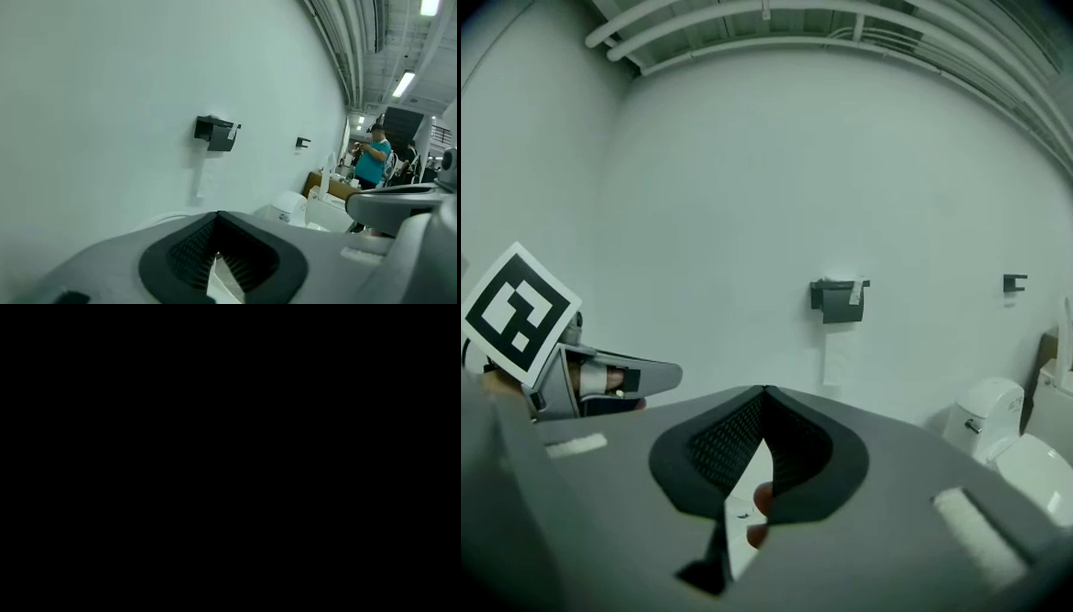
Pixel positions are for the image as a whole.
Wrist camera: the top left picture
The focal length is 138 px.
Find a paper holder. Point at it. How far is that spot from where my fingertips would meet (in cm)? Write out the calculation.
Where the fingertips would meet: at (220, 211), depth ≈ 11.0 cm
Paper holder: at (215, 133), depth ≈ 55.5 cm
Forward = object depth - fingertip depth = 55.5 - 11.0 = 44.5 cm
Right of the fingertips ≈ 1.0 cm
Down from the fingertips ≈ -10.8 cm
Straight-line distance = √(forward² + right² + down²) = √(44.5² + 1.0² + (-10.8)²) = 45.8 cm
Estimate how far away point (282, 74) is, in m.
0.893
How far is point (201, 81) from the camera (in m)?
0.579
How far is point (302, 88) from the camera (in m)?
1.114
